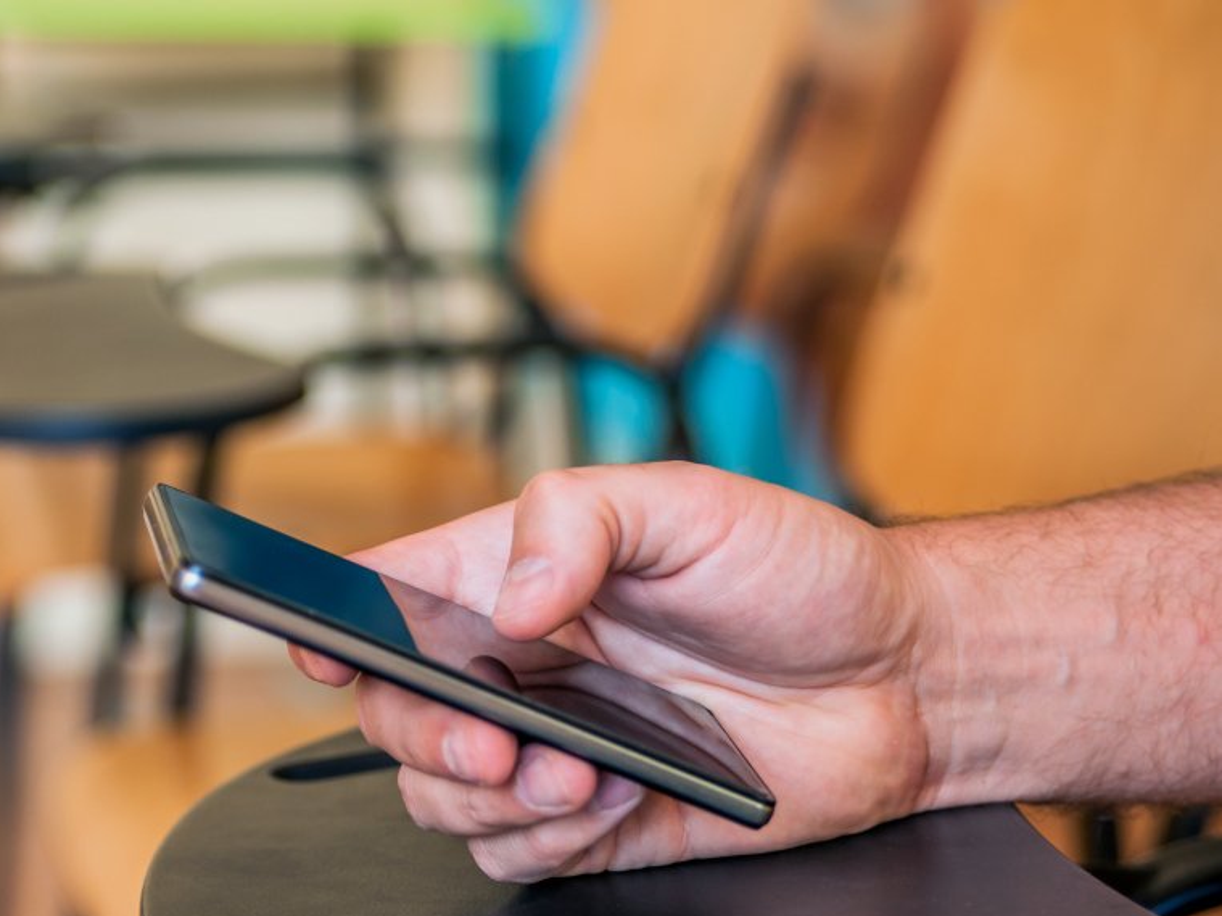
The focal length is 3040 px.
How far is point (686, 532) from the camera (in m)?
0.647
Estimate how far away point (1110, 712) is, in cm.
73.2
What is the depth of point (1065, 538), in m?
0.757
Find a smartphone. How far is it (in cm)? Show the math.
Position in the image: (453, 654)
Opposite edges: (148, 524), (772, 794)
Size in pixels = √((772 - 148)² + (794 - 524)²) = 680 px
Physical size ≈ 13.5 cm
Distance from the camera = focal length · physical size / size in pixels = 3040 · 13.5 / 680 = 60.4 cm
